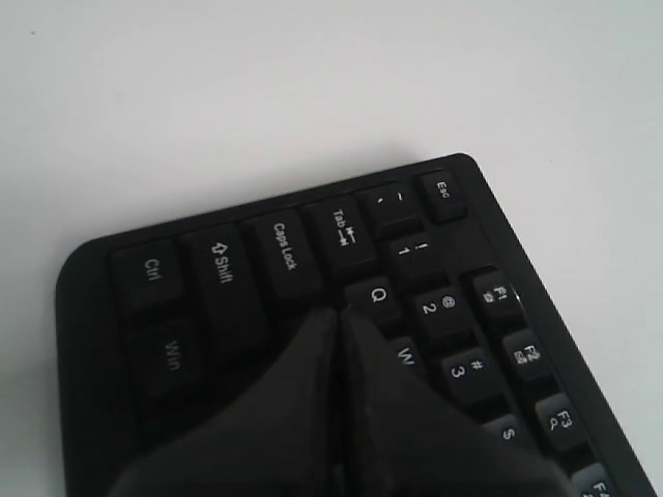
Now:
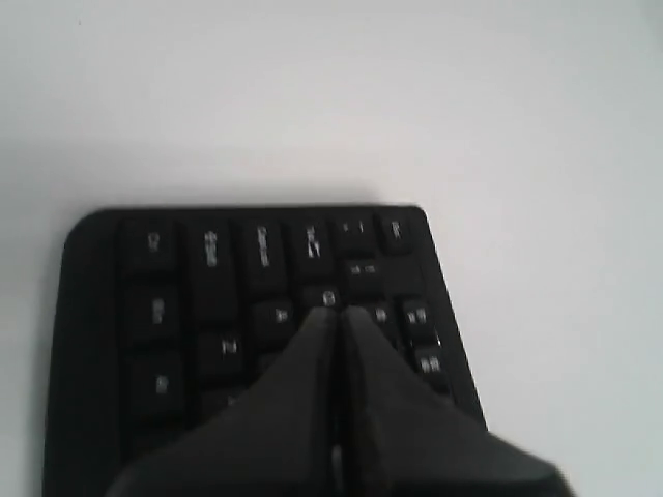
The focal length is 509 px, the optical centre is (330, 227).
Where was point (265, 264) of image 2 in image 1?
[291, 267]
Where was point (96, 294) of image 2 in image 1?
[96, 345]
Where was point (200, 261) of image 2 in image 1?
[212, 279]
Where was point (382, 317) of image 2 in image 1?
[450, 304]
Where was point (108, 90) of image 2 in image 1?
[78, 103]
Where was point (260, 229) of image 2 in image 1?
[277, 226]
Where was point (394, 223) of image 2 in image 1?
[439, 182]
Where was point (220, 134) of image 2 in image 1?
[215, 124]
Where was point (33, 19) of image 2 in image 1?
out of view
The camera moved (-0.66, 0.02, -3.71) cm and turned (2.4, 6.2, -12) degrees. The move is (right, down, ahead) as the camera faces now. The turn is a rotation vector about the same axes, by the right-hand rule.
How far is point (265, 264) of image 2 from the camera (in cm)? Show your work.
In image 1: (291, 267)
Lens distortion: small
Without the rotation = (291, 267) rotated by (-2.4, -6.2, 12) degrees = (225, 274)
Disparity in x = 225 − 265 = -40 px
Pixels from centre = 225 − 330 = -105 px
Depth = (focal length × move right − pixels from centre × move ahead) / disparity = (509 × (-0.66) − (-105) × (-3.71)) / (-40) = (-335.94 − 389.55) / (-40) = -725.49 / (-40) = 18.1 cm
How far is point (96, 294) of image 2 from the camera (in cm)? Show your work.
In image 1: (96, 345)
Lens distortion: small
Without the rotation = (96, 345) rotated by (-2.4, -6.2, 12) degrees = (0, 314)
Disparity in x = 0 − 96 = -96 px
Pixels from centre = 0 − 330 = -330 px
Depth = (focal length × move right − pixels from centre × move ahead) / disparity = (509 × (-0.66) − (-330) × (-3.71)) / (-96) = (-335.94 − 1224.3) / (-96) = -1560.24 / (-96) = 16.3 cm
